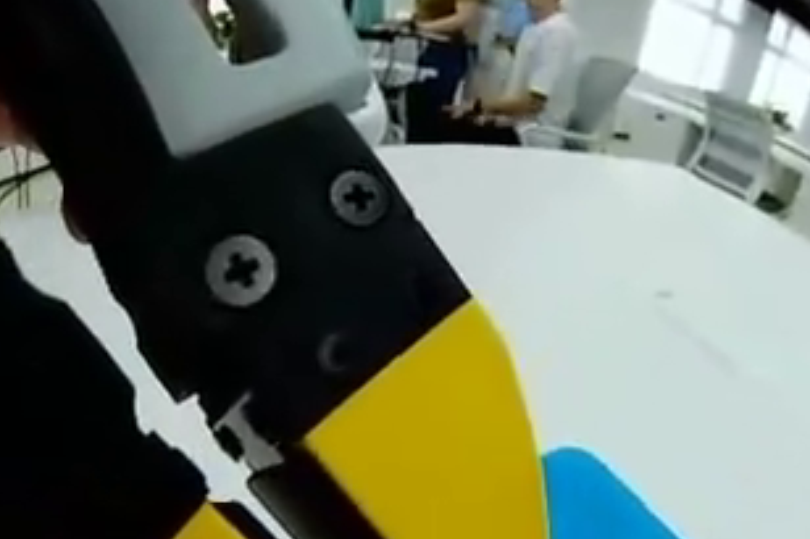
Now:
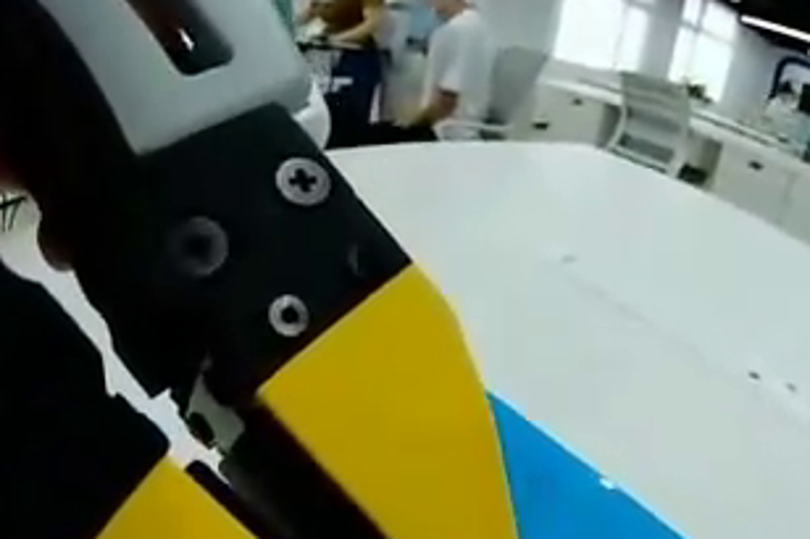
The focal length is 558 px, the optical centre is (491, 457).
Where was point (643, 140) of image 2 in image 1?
[722, 162]
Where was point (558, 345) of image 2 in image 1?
[650, 390]
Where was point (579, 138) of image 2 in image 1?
[661, 155]
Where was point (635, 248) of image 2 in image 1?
[725, 285]
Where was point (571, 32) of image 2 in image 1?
[657, 45]
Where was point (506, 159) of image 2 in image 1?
[589, 173]
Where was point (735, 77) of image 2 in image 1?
out of view
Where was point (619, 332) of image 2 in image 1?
[710, 380]
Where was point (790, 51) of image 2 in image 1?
out of view
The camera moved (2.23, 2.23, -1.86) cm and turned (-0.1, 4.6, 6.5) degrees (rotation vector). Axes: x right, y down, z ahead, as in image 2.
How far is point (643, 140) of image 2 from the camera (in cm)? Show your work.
Same point in image 1: (722, 162)
Lens distortion: too large to triangulate
Estimated depth ≈ 227.8 cm
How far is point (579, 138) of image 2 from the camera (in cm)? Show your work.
Same point in image 1: (661, 155)
Lens distortion: too large to triangulate
Estimated depth ≈ 255.4 cm
